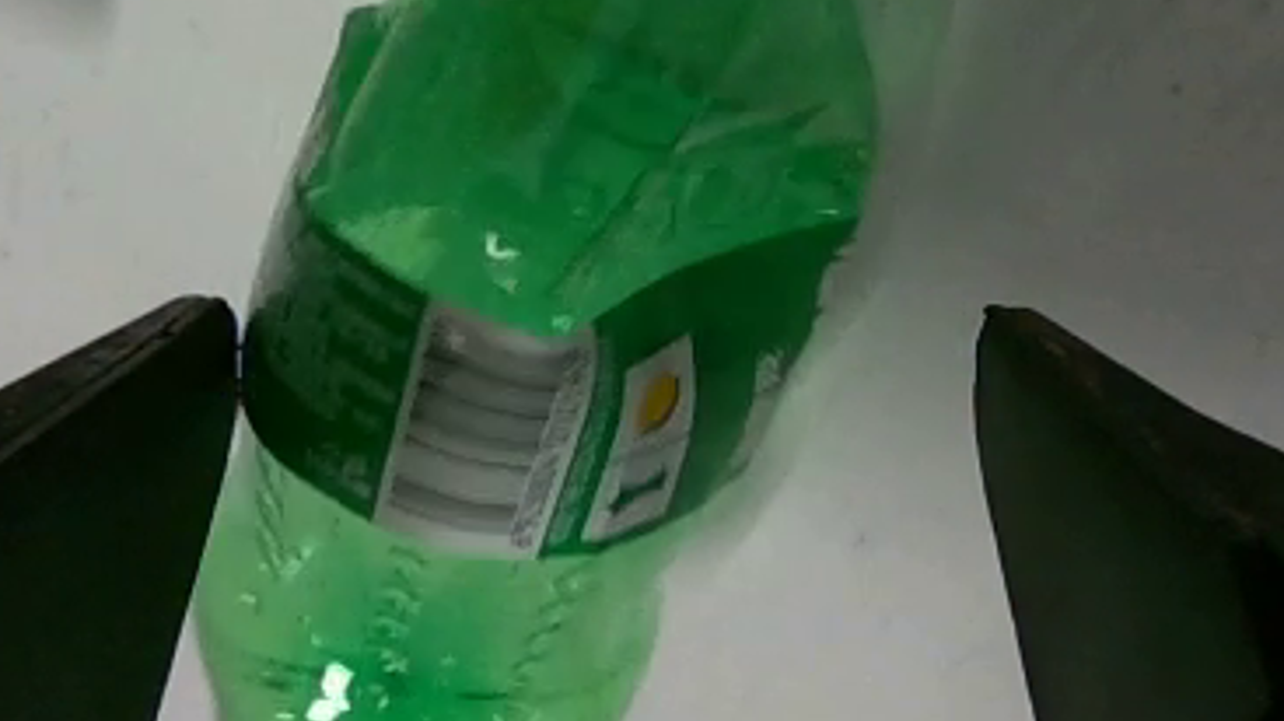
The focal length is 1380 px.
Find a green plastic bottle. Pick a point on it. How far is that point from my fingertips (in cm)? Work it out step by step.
Where the fingertips would meet: at (599, 336), depth ≈ 14.9 cm
Green plastic bottle: at (579, 187), depth ≈ 11.9 cm
Ahead = object depth − fingertip depth = 11.9 − 14.9 = -3.0 cm
Right of the fingertips ≈ -0.1 cm
Down from the fingertips ≈ -1.6 cm
Distance = √(ahead² + right² + down²) = √((-3.0)² + (-0.1)² + (-1.6)²) = 3.4 cm
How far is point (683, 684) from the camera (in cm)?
24.9
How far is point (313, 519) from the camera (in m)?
0.14
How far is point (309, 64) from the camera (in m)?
0.19
